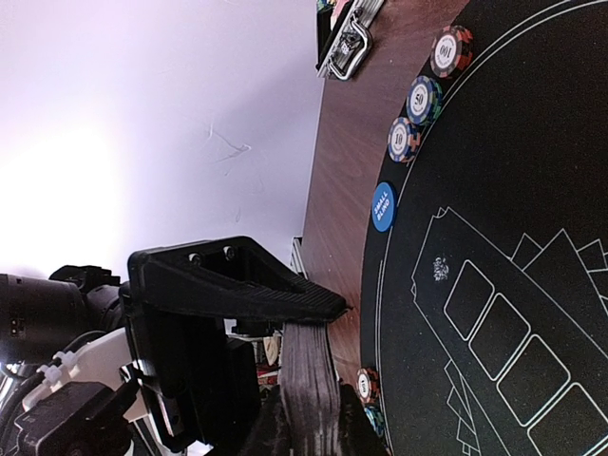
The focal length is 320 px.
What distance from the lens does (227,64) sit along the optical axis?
0.561 metres

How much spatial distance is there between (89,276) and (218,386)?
15.0 centimetres

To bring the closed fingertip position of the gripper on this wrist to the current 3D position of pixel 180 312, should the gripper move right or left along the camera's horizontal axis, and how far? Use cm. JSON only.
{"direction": "left", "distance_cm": 5.2}

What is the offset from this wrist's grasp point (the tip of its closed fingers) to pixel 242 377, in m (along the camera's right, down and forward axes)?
(-0.039, 0.032, 0.074)

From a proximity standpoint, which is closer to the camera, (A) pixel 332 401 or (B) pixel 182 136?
(A) pixel 332 401

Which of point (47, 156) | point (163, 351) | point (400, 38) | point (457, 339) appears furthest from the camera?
point (47, 156)

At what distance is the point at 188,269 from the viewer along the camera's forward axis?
11.8 cm

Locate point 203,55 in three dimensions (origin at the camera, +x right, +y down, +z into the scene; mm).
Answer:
(-204, -329, 544)

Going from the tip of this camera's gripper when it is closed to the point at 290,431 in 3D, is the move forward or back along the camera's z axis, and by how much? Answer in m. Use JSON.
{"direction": "back", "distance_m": 0.028}

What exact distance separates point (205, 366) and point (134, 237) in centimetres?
66.7

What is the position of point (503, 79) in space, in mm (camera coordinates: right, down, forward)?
(115, -87, 154)

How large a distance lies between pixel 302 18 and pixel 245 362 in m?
0.619

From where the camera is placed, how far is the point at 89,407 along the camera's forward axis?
0.288 ft

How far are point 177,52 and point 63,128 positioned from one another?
0.304 m

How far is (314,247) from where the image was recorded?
590 mm

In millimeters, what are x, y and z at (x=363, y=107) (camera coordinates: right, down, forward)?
(67, -146, 380)

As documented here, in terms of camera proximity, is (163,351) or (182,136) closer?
(163,351)

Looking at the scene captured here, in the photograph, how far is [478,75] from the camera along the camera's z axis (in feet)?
0.574

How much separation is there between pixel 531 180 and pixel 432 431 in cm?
19.5

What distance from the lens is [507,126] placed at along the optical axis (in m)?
0.155

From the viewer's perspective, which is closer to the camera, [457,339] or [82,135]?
[457,339]

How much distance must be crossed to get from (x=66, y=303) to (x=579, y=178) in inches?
11.23

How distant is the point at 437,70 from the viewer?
20.5cm

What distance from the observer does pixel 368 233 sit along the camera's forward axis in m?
0.351

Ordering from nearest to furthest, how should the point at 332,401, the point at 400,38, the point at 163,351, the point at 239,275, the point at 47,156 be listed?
the point at 332,401
the point at 163,351
the point at 239,275
the point at 400,38
the point at 47,156

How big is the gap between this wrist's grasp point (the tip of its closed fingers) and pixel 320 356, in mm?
15

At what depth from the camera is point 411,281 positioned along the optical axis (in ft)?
0.848
